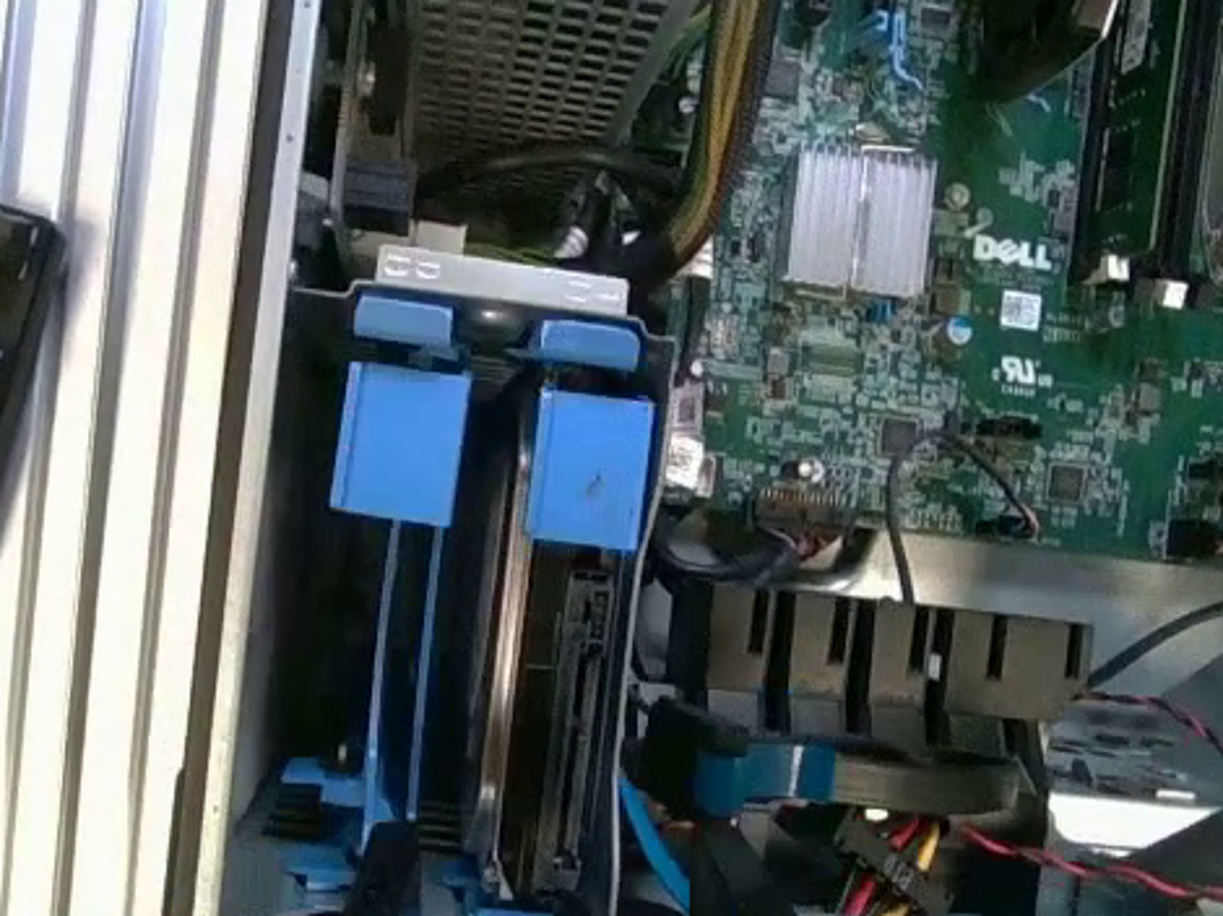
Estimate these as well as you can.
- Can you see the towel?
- no
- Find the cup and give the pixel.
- I can't find the cup in this picture.
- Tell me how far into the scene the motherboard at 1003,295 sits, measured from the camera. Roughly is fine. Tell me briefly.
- About 0.33 m from the camera.
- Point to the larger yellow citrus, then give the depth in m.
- The camera can't see the larger yellow citrus from here.
